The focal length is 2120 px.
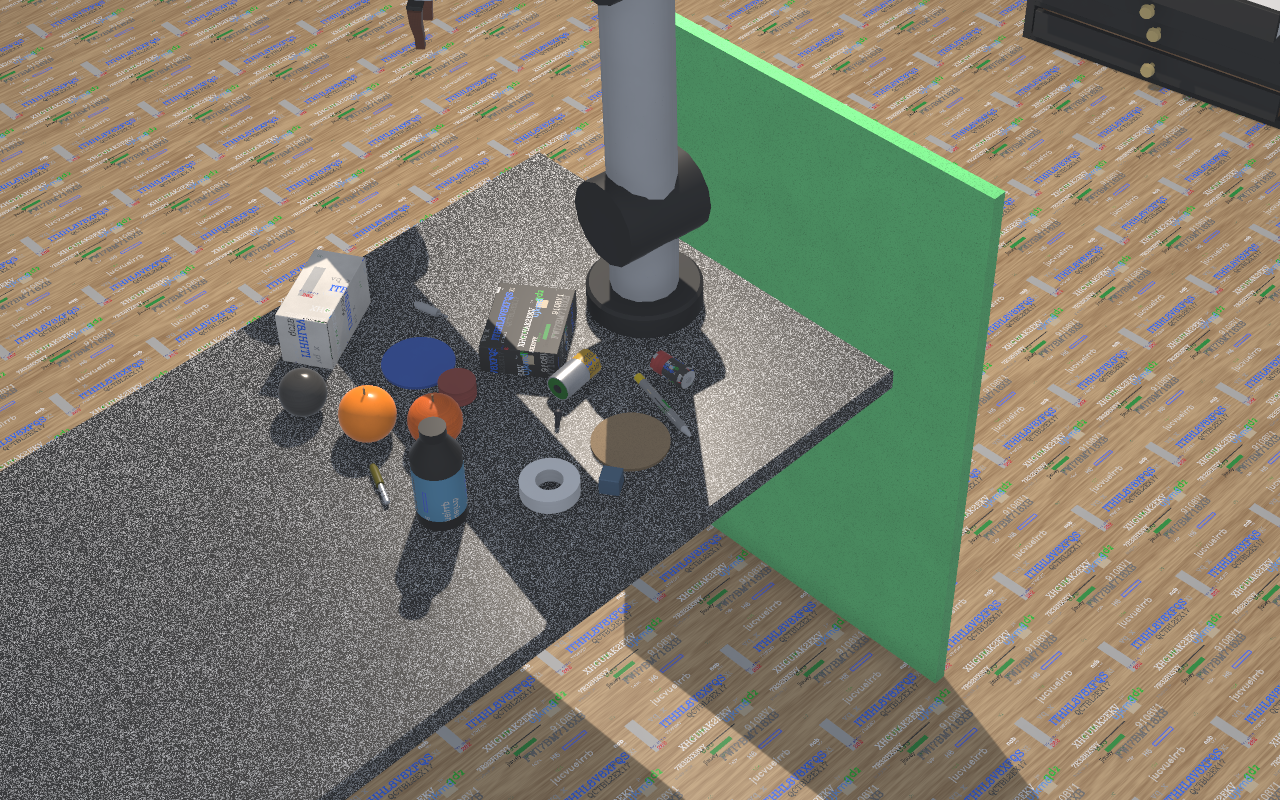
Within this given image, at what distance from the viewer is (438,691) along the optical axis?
217.1cm

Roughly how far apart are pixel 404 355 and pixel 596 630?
762mm

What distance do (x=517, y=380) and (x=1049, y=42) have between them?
208.1 cm

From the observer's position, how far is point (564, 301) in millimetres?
2547

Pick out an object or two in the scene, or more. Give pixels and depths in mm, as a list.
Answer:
- cylinder (458,385): 2472 mm
- plug (379,482): 2376 mm

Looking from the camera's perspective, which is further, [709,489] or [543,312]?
[543,312]

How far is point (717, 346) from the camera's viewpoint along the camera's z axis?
2.54 m

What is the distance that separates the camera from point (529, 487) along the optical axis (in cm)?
235.3

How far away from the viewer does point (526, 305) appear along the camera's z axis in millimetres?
2543

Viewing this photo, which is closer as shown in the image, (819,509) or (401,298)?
(401,298)

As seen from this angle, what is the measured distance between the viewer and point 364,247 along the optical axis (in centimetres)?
380.9

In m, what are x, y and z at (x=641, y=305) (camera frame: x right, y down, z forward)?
(0.002, -0.113, 2.547)

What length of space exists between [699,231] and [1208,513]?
0.98 m

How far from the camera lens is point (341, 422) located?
2409mm

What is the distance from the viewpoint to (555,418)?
245.1 cm

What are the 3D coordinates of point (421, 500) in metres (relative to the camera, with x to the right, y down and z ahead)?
(-0.237, 0.109, 2.308)

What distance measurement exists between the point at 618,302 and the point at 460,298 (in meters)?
0.21

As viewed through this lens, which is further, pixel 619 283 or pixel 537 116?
pixel 537 116
